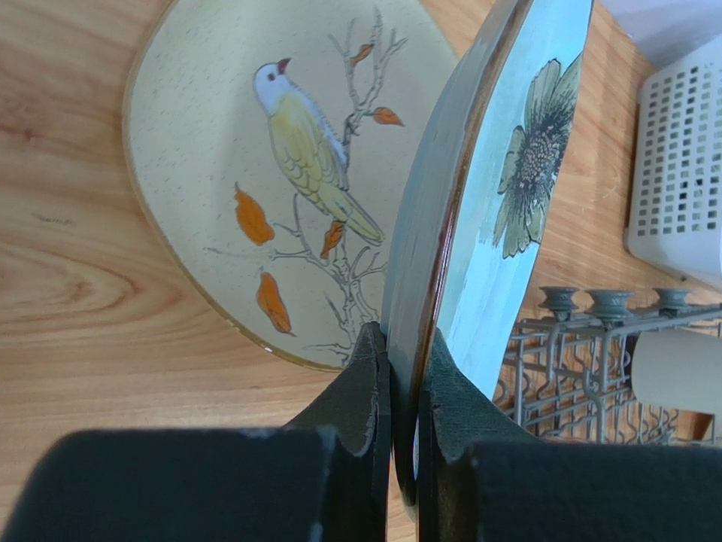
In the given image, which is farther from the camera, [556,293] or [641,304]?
[641,304]

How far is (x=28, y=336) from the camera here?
186mm

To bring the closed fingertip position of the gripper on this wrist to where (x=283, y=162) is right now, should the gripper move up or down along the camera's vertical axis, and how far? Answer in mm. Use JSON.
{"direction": "up", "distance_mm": 72}

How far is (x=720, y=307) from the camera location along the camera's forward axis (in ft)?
1.36

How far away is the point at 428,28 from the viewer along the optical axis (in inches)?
11.00

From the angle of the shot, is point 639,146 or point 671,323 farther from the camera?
point 639,146

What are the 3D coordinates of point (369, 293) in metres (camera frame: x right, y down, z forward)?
(0.005, 0.012, 0.265)

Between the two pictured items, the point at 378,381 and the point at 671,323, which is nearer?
the point at 378,381

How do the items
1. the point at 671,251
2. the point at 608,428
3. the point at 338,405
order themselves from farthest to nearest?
the point at 608,428
the point at 671,251
the point at 338,405

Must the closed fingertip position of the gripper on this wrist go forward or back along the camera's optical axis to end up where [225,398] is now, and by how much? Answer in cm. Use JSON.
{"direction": "forward", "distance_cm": 8.2}

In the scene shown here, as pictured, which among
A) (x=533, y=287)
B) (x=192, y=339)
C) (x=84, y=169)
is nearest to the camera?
(x=84, y=169)

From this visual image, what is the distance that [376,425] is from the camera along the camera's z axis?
7.6cm

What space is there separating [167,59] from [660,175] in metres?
0.45

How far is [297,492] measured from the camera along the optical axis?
0.03 metres

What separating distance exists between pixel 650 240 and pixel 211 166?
41.8 cm

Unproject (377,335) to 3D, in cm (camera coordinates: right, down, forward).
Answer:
(0.5, 1.7, 12.8)

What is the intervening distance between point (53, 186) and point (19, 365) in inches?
2.57

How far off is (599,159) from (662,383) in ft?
0.75

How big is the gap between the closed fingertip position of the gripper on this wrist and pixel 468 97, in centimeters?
7.5

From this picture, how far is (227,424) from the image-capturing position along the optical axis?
9.09 inches

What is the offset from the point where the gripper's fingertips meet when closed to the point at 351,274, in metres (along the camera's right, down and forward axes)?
(-0.019, -0.019, 0.111)

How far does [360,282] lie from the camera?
263 mm

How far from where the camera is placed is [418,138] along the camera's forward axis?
0.943 feet

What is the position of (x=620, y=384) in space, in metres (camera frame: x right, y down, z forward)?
(0.268, 0.117, 0.478)

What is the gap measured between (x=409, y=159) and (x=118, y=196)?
0.15 meters

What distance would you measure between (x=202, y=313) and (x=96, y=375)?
46mm

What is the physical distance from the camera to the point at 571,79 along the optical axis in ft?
0.46
